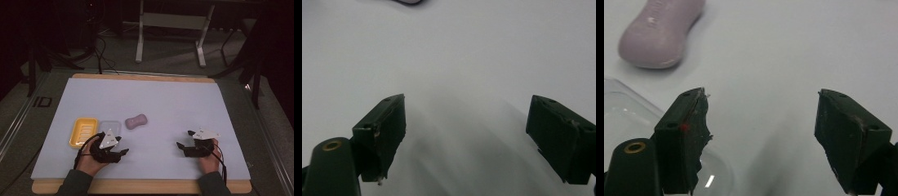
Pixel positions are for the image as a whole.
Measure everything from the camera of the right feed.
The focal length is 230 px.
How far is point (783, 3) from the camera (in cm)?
22.0
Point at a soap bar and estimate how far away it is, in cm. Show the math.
Pixel: (662, 23)
Endpoints: (639, 14), (687, 35)
Apparent span = √((687 − 639)² + (35 − 14)²) = 52 px
Actual span ≈ 3.9 cm
Depth = focal length × actual span / apparent span = 230 × 3.9 / 52 = 17.2 cm
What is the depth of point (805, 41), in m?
0.192
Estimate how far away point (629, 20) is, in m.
0.221
